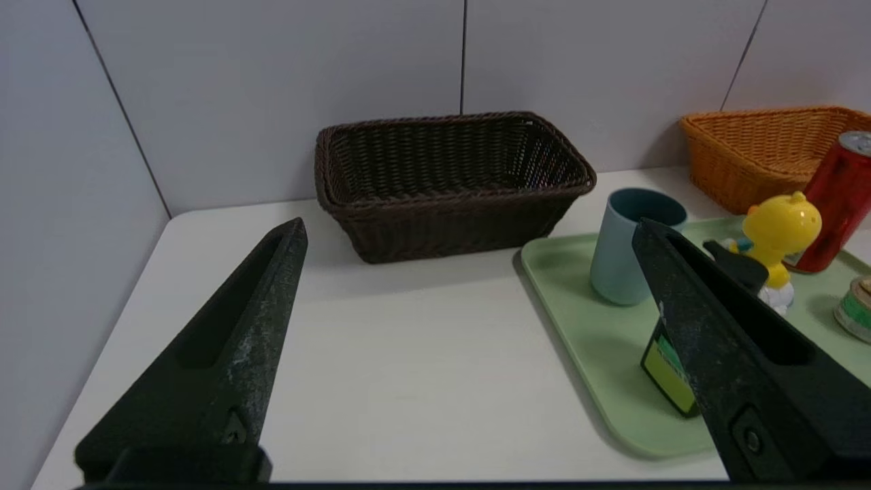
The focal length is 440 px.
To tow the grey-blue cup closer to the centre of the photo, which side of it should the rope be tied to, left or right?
left
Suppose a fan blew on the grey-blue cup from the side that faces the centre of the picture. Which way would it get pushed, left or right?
right
